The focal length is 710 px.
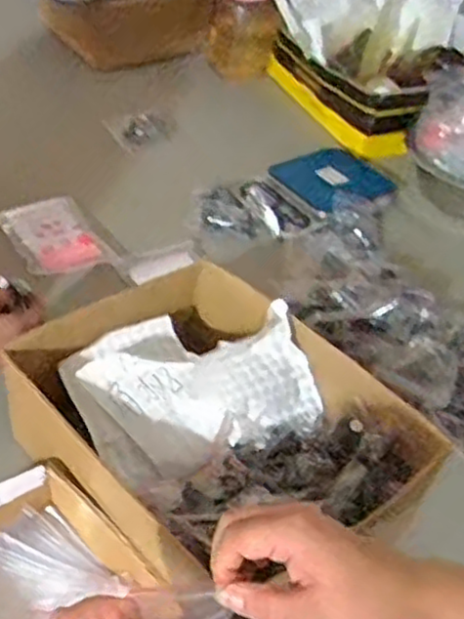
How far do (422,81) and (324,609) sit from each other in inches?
40.34

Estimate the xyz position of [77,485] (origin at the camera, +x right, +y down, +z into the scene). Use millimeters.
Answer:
(-133, 152, 582)

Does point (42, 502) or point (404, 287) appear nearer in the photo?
point (42, 502)

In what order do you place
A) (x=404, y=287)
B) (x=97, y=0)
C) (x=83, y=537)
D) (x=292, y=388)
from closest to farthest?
(x=83, y=537) < (x=292, y=388) < (x=404, y=287) < (x=97, y=0)

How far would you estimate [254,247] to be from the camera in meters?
1.03

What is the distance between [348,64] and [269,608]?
112.7 cm

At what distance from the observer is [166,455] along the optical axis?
63.8cm

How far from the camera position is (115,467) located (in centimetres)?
61.0

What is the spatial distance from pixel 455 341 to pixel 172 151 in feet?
2.08

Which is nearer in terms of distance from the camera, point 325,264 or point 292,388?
point 292,388

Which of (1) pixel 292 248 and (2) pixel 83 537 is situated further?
(1) pixel 292 248

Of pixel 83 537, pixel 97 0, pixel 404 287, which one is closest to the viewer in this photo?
pixel 83 537

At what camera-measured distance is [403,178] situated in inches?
47.54

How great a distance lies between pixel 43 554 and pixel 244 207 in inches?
24.63

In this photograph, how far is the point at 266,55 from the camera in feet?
4.76

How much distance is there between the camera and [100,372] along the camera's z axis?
25.57 inches

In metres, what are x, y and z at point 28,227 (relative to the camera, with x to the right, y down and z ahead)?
(-0.282, -0.111, 0.962)

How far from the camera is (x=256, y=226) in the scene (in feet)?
3.43

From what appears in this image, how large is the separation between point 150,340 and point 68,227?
0.34 metres

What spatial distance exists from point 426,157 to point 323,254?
10.53 inches

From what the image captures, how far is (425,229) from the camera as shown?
1.12 m

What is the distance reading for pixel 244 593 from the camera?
39.7 centimetres

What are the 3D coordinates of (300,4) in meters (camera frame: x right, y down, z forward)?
(0.114, -0.558, 1.430)
